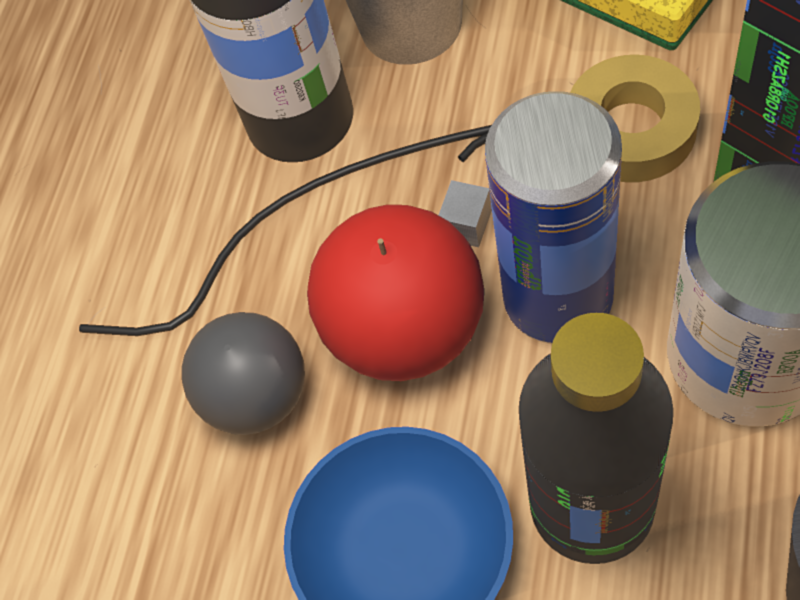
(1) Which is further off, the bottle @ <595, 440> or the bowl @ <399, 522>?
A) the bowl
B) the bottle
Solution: A
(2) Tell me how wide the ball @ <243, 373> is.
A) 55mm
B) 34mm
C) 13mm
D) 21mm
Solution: A
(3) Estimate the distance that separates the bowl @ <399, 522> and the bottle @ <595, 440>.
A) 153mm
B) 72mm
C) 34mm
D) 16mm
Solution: A
